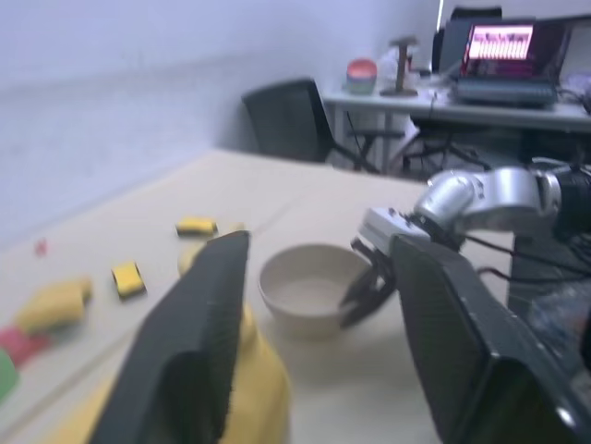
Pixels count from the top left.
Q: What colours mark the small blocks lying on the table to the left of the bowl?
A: The small blocks are marked in yellow and black.
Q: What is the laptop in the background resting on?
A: A white desk
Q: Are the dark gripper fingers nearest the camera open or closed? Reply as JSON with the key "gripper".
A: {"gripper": "open"}
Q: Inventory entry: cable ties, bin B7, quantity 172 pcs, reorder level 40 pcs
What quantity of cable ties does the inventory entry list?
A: The entry lists 172 pcs of cable ties.
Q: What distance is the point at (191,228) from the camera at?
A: 588 mm
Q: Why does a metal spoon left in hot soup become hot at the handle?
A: Heat travels along the metal by conduction from the hot end to the handle.
